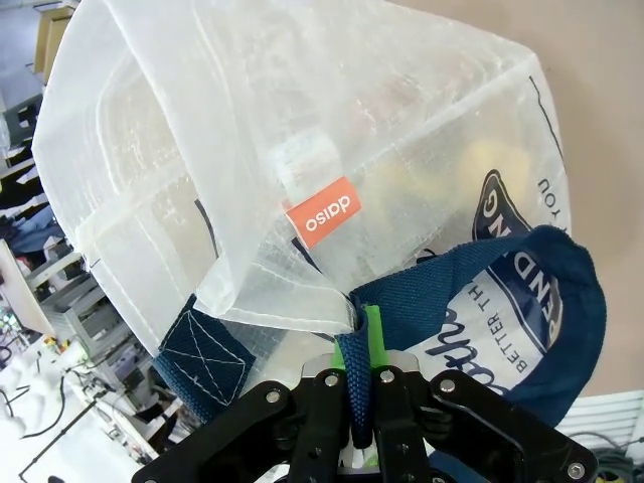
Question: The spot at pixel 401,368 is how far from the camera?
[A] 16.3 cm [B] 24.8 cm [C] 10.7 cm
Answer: [C] 10.7 cm

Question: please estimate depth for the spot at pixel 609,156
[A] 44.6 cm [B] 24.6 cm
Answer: [B] 24.6 cm

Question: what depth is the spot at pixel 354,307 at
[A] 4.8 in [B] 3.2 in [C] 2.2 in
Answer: [A] 4.8 in

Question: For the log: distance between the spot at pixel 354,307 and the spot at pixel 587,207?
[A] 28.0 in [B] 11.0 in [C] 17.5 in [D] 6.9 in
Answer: [B] 11.0 in

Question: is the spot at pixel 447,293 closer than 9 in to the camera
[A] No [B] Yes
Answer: [B] Yes

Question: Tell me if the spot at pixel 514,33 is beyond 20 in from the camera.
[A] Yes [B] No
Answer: [B] No

